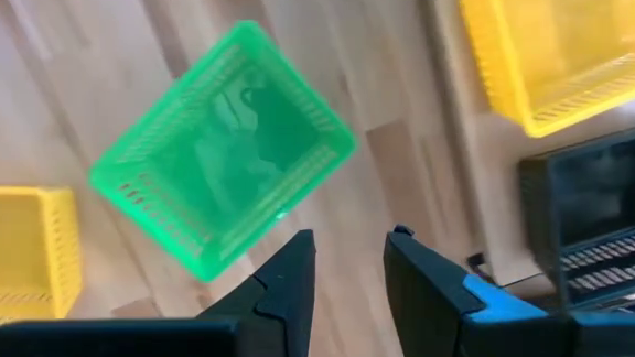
Question: What's the depth to the spot at <359, 202> (centimeters)? Number only.
Answer: 31.8

Question: What's the distance to the spot at <358, 12> from the camera position (centimeters)? Number only.
Answer: 28.9

Question: How far is the spot at <523, 241> located from the spot at <11, 249> (centimeters)? Number only.
Answer: 42.0

Question: Has the spot at <523, 241> got more than 10 cm of space between it and the camera? Answer yes or no.
Answer: Yes

Question: Is the spot at <494, 283> less than 60 cm out from the lens? Answer yes or no.
Answer: Yes

